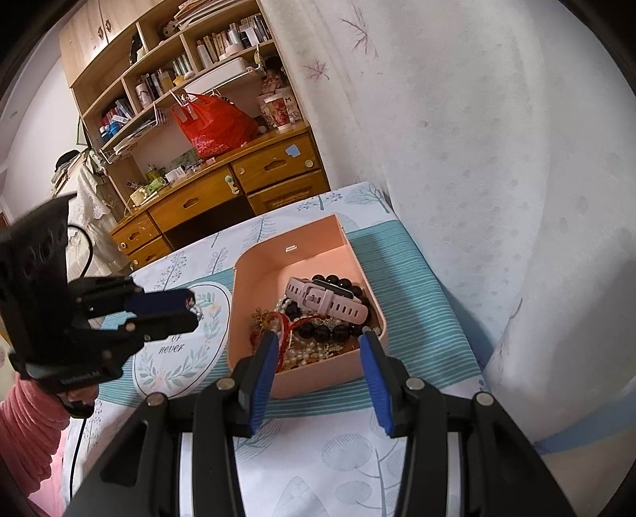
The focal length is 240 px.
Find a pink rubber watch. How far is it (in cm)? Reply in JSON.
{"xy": [328, 300], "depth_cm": 17.9}
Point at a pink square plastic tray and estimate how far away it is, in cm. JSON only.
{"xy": [254, 274], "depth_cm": 29.9}
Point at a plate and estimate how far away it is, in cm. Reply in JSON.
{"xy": [187, 346], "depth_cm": 27.2}
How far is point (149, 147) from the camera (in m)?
1.149
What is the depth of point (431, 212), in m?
0.195
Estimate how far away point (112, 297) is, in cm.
13.6
